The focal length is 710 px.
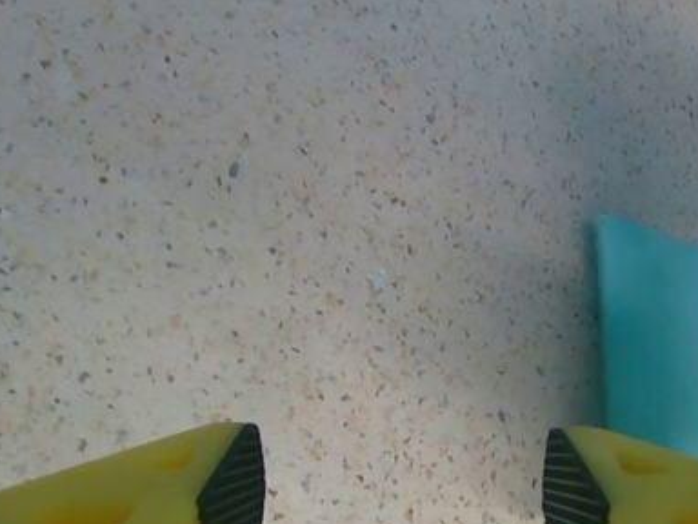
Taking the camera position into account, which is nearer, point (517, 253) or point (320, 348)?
point (320, 348)

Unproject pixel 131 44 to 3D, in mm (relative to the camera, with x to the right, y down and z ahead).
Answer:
(-69, -70, 225)

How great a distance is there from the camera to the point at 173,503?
72 millimetres

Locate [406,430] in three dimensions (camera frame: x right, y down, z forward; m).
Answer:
(0.020, 0.058, 0.253)

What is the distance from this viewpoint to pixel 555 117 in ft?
1.01

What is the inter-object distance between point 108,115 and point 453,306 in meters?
0.14

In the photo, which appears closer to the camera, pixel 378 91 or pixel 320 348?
pixel 320 348

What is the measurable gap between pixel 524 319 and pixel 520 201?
0.05 metres

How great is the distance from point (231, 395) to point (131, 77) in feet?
0.34

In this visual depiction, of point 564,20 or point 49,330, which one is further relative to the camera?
point 564,20

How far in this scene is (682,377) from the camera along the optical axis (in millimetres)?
323

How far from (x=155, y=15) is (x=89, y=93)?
0.116 feet

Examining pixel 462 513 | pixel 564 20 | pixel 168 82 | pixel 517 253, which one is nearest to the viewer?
pixel 168 82

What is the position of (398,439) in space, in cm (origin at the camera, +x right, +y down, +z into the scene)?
(1.8, 6.1, 25.2)

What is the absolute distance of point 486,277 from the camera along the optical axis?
279 millimetres

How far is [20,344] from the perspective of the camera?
20.1 centimetres

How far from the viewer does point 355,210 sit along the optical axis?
0.26 meters

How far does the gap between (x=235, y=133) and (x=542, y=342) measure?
5.83 inches

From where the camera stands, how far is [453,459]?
0.26 m

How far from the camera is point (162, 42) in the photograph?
0.755 feet

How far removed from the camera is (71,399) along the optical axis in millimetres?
206

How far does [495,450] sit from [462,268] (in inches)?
2.72

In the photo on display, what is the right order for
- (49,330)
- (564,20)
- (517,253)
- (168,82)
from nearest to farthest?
(49,330) → (168,82) → (517,253) → (564,20)
